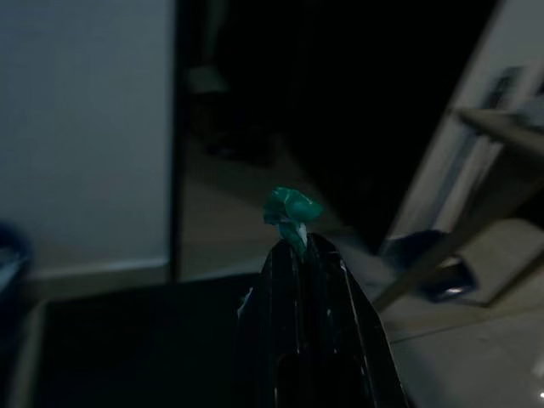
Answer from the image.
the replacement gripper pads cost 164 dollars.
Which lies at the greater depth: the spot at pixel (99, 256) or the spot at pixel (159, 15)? the spot at pixel (99, 256)
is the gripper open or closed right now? it looks closed, with its tips together on the green scrap.
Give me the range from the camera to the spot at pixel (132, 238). 88.9 centimetres
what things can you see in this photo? there's a black gripper, a crumpled green scrap, a pale wall, a dark doorway, a table or stool with slanted legs, and some dark blue objects at the sides.
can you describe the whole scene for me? it's a dim, blurry indoor view with a black gripper pointing forward and a green crumpled piece at its tip. behind it there's a pale wall on the left and a dark opening in the middle. on the right there's a piece of furniture with angled legs and a dark blue object on a light floor.
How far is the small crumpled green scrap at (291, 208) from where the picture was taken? 8.9 centimetres
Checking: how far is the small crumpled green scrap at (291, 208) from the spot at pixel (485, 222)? 71.9 centimetres
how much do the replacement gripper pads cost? they cost 164 dollars.
